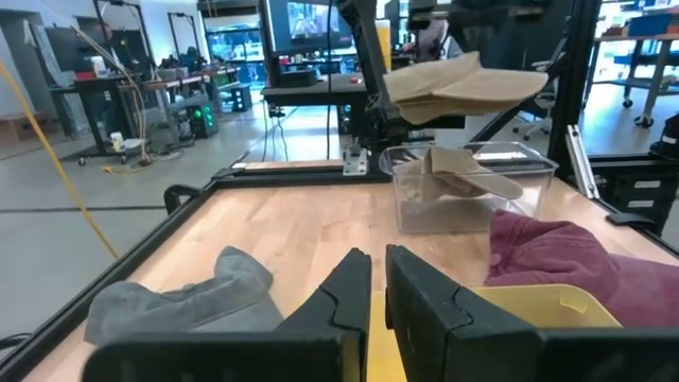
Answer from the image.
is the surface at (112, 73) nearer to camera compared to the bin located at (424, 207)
no
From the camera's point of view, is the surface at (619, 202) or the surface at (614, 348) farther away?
surface at (619, 202)
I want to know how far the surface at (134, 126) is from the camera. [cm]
396
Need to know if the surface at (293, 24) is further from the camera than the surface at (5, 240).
no
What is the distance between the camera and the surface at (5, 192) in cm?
318
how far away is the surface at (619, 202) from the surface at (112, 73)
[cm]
452
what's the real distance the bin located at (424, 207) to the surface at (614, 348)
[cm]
52
